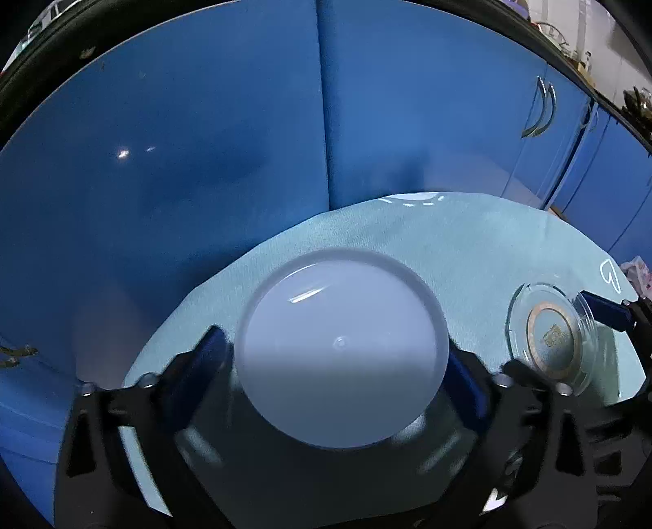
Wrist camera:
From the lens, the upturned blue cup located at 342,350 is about 7.2 centimetres away.
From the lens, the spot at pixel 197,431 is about 9.6 centimetres away.
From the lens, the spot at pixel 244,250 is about 17.8 centimetres away.
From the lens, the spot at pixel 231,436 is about 9.5 centimetres away.
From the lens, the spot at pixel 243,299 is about 14.3 centimetres away.
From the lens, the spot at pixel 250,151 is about 12.4 centimetres away.
